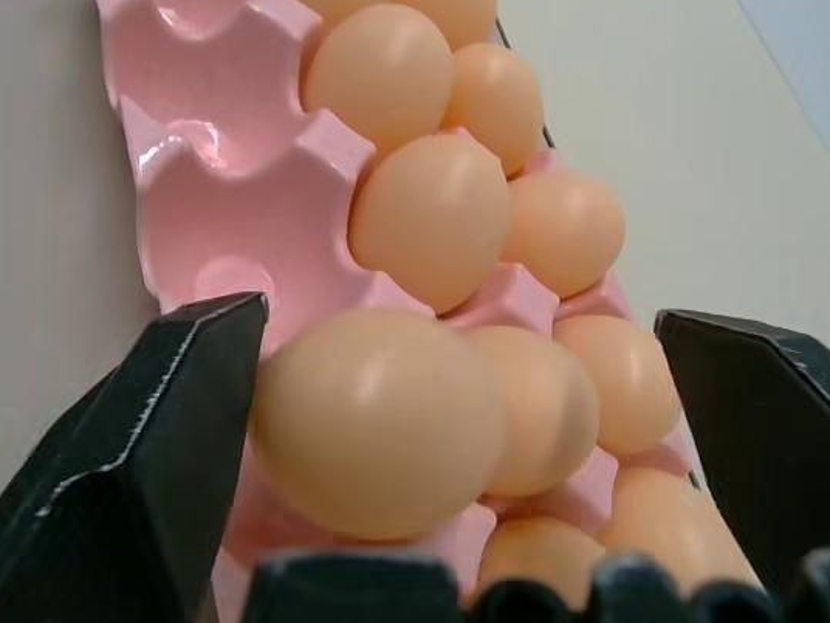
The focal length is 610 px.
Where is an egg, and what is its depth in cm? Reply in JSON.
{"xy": [623, 357], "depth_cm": 15.5}
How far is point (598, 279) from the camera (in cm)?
18.5
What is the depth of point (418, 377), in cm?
9.6
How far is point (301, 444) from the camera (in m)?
0.091
